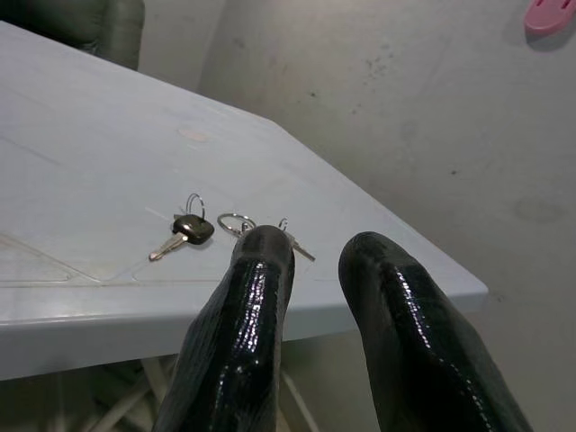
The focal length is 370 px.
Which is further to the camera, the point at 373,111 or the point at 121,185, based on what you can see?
the point at 373,111

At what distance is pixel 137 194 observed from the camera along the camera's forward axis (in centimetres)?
35.5

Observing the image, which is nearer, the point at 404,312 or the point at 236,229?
the point at 404,312

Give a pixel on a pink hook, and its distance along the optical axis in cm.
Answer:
(545, 15), 70.2 cm

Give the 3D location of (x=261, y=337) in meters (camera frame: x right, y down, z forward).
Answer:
(-0.005, 0.020, 0.060)

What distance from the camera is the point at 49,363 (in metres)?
0.201

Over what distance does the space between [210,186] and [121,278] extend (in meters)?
0.205

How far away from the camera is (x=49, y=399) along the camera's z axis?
32.45 inches

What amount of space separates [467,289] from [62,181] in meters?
0.531

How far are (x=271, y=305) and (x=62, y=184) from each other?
1.060 feet

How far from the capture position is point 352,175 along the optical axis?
991 mm

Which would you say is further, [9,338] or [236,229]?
[236,229]

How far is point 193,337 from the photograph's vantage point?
0.064 metres

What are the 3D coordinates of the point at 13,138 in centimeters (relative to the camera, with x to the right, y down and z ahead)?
(-27.2, -7.4, 35.3)

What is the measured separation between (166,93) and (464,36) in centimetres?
68.1

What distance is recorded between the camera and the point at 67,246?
0.257 metres

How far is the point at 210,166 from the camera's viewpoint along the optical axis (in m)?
0.506

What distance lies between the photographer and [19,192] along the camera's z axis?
0.937 ft
